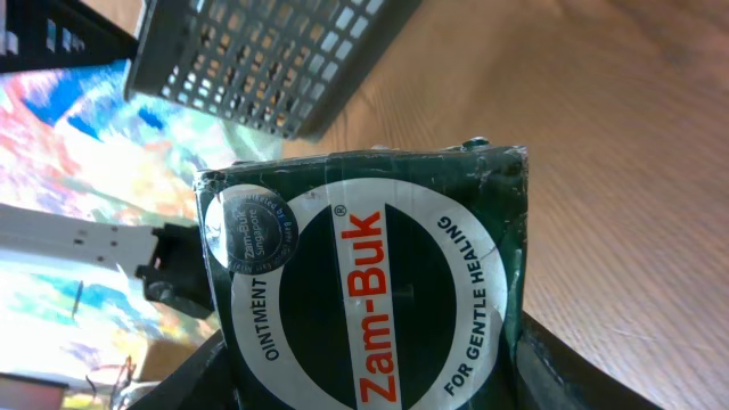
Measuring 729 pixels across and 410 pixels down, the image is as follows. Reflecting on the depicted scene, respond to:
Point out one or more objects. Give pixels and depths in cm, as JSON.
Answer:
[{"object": "dark green Zam-Buk ointment box", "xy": [365, 284], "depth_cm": 7.1}]

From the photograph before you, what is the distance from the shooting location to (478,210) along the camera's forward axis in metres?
0.068

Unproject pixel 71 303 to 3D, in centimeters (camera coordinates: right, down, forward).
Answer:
(-98.0, 33.8, 123.7)

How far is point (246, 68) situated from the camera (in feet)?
1.654

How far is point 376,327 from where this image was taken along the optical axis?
72 millimetres

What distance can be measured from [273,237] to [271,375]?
0.092 ft

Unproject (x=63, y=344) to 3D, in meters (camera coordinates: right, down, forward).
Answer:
(-1.084, 0.513, 1.330)

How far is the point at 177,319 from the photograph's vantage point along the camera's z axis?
1.372 metres

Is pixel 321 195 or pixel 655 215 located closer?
pixel 321 195

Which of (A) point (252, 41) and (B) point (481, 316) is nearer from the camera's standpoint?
(B) point (481, 316)

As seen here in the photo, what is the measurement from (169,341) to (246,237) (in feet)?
5.363

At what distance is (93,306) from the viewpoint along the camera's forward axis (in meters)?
1.265

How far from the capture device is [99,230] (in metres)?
0.379

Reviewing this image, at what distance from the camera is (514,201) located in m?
0.067

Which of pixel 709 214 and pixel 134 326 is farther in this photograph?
pixel 134 326

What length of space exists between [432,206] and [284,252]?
2.9 centimetres

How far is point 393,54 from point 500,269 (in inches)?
18.35

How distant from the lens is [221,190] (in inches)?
2.65
